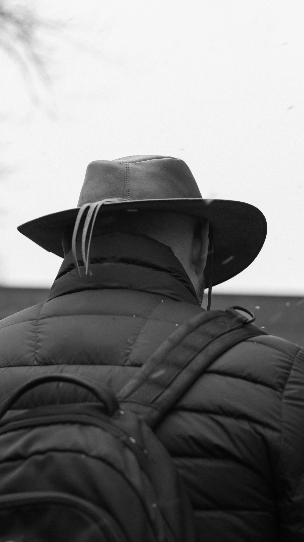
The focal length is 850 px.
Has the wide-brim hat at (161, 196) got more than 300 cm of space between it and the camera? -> no
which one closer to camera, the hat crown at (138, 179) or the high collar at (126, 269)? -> the high collar
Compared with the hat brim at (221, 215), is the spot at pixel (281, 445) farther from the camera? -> no
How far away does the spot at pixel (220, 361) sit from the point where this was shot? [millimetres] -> 949 mm
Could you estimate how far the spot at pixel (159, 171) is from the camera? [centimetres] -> 124.1 cm
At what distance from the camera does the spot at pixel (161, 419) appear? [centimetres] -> 90.0 cm
